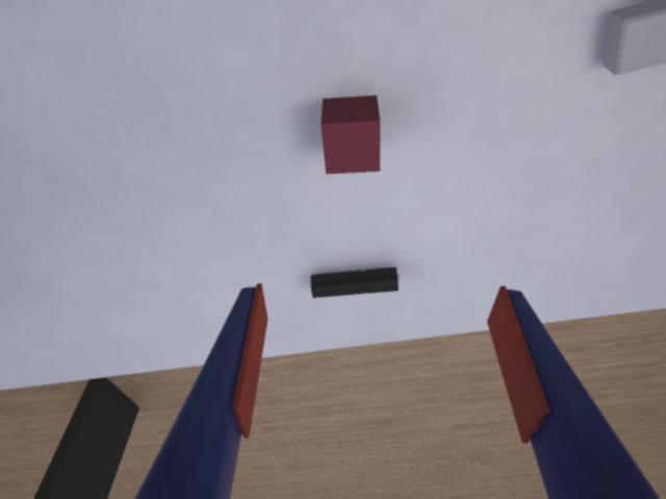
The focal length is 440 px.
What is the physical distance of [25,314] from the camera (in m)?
0.379

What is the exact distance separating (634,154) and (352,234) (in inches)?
7.09

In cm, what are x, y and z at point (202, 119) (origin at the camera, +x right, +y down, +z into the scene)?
(-7.5, -7.5, 25.1)

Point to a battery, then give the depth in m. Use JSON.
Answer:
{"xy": [355, 282], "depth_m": 0.322}

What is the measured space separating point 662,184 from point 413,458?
2.260 meters

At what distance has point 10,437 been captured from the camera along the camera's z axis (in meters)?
2.124

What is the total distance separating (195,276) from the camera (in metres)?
0.342

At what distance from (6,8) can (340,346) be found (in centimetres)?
32.8

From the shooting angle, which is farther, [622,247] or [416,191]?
[622,247]

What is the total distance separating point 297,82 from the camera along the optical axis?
236 millimetres

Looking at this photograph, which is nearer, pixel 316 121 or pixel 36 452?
pixel 316 121

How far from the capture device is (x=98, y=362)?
0.429m

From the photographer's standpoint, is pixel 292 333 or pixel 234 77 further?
pixel 292 333

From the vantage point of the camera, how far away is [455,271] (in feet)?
1.098

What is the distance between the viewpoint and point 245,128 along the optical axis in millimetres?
255

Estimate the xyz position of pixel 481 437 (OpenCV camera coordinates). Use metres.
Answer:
(0.695, 0.880, 2.048)

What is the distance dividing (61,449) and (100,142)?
65.01 inches

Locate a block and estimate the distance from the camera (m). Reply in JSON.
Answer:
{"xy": [351, 134], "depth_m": 0.224}

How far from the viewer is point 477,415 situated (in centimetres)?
190.1
